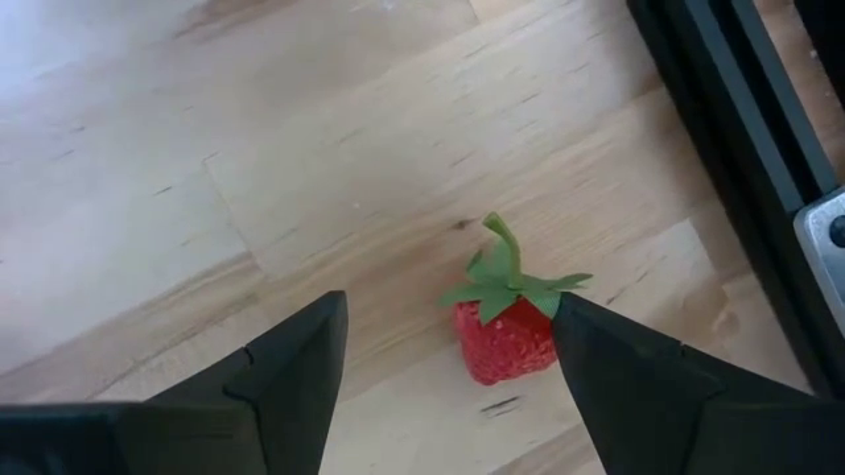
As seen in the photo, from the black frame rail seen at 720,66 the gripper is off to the left.
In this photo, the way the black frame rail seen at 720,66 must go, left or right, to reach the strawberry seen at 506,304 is left.
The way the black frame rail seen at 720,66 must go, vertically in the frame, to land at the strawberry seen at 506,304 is down.
